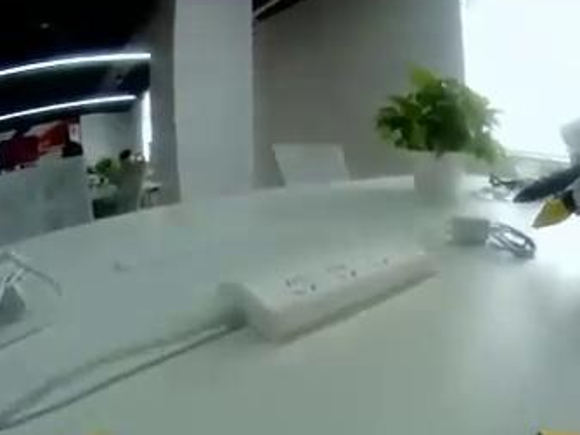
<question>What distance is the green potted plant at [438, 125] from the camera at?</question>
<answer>87.8 cm.</answer>
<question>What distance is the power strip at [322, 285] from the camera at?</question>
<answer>26.7 cm.</answer>
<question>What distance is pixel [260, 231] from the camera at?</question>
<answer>53.3 cm.</answer>
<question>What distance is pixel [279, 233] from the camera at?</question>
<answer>51.9 cm.</answer>
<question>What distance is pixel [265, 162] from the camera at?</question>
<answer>336.1 cm.</answer>
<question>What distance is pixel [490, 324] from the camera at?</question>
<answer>23.2 cm.</answer>
